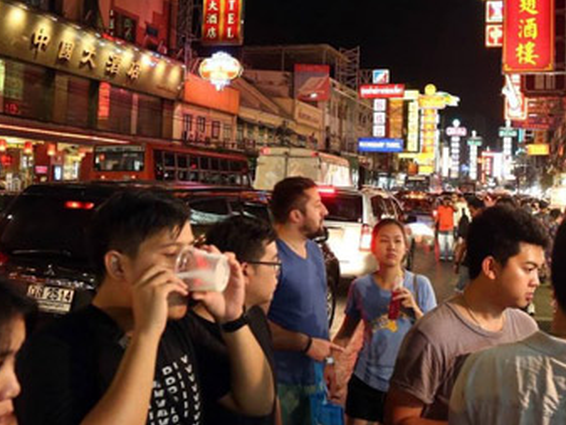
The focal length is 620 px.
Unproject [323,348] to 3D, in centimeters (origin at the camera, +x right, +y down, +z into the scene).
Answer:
(24, 79, 360)

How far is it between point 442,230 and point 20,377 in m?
15.5

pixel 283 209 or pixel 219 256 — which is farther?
pixel 283 209

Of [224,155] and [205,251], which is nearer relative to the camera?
[205,251]

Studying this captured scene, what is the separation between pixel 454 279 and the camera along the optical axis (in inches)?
537

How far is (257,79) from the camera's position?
54.5 meters

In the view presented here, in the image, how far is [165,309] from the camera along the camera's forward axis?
66.8 inches

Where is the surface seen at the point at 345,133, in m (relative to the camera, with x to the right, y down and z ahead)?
(6.77, -8.39, 65.82)

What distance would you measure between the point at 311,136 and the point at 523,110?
2522 centimetres

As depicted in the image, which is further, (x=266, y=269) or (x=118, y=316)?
(x=266, y=269)

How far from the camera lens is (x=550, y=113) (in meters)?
33.8

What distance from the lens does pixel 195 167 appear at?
1978 centimetres

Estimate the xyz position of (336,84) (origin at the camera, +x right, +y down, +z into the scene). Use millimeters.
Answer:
(5522, -12763, 61936)

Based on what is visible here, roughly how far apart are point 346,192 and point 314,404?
7945mm

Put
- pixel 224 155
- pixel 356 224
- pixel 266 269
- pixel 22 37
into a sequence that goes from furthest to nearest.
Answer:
pixel 22 37
pixel 224 155
pixel 356 224
pixel 266 269

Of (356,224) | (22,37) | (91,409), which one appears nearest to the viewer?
(91,409)

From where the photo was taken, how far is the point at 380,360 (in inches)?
145

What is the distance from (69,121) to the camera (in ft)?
99.0

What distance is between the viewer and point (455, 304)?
267 centimetres

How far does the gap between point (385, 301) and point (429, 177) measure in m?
71.9

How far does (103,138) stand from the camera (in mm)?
30124

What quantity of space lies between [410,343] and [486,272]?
1.50 ft

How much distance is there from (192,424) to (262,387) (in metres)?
0.29
